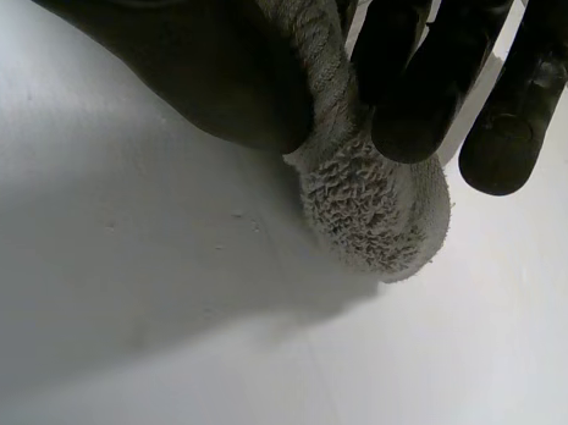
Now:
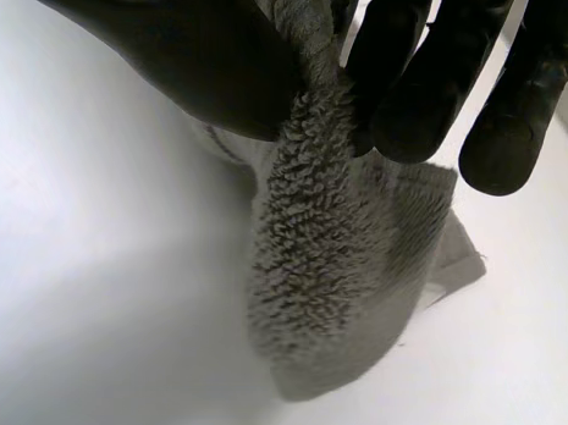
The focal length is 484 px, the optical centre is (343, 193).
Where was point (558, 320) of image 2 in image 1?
out of view
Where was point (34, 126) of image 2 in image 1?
out of view
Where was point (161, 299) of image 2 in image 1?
out of view
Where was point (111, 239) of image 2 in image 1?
out of view
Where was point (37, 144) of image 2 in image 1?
out of view
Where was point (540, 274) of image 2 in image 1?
[567, 267]
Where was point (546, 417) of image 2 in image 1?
out of view
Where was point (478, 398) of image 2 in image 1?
[503, 422]
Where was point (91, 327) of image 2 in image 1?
out of view
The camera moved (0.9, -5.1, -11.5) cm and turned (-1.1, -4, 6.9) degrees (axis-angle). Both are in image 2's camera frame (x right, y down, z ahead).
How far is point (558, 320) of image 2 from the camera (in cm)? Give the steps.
Match in image 1: out of view, so can't triangulate
Depth: about 44.5 cm
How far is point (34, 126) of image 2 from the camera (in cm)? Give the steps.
Match in image 1: out of view, so can't triangulate
Depth: about 23.6 cm
